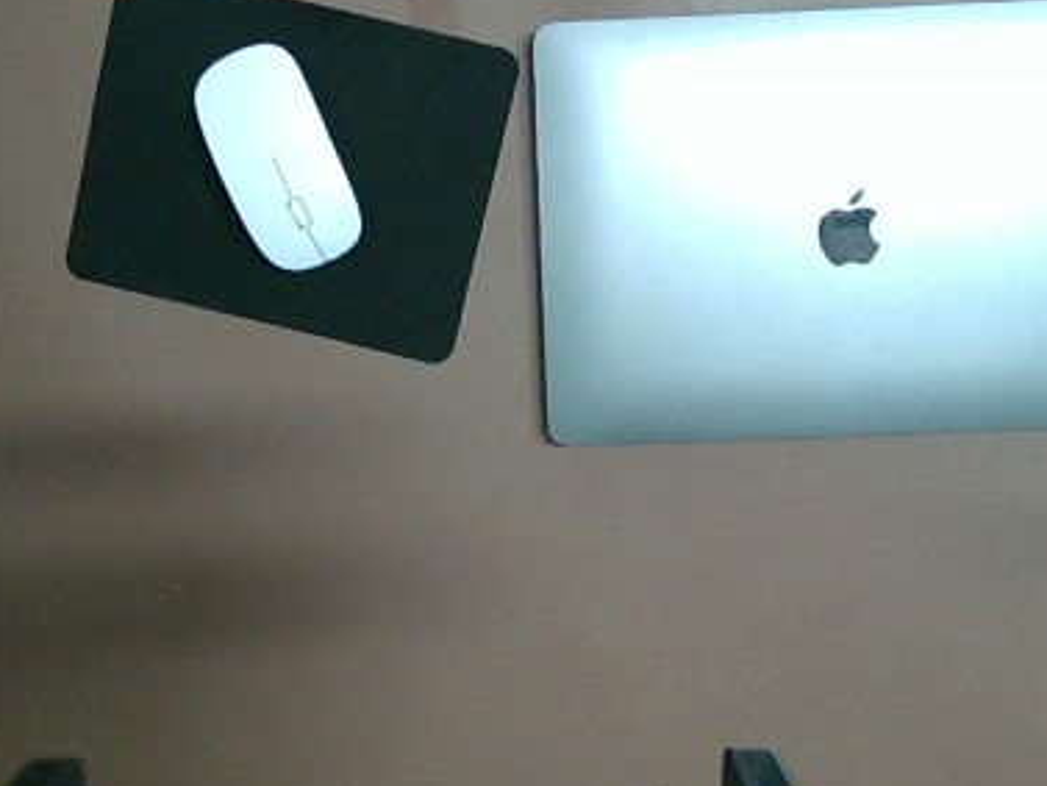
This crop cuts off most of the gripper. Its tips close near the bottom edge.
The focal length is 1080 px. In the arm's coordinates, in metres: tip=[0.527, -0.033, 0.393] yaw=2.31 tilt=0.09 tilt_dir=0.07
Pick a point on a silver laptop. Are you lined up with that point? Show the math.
Silver laptop: at (823, 220)
Spot straight below the gripper: (498, 372)
Offset right in the picture ≈ 0.161 m
Offset up in the picture ≈ 0.074 m
Picture right, in the arm's axes = (cos(yaw), sin(yaw)) = (cos(2.31), sin(2.31)) = (-0.674, 0.739)
Picture up, in the arm's axes = (-sin(yaw), cos(yaw)) = (-0.739, -0.674)
Move = offset right × picture right + offset up × picture up = 0.161 × (-0.674, 0.739) + 0.074 × (-0.739, -0.674) = (-0.163, 0.069) m
New position = tip + move = (0.527, -0.033) + (-0.163, 0.069) = (0.364, 0.036) m
Length of the move = √((-0.163)² + 0.069²) = 0.177 m
Lined up (within 0.02 m)? 0.177 ≥ 0.02, so no
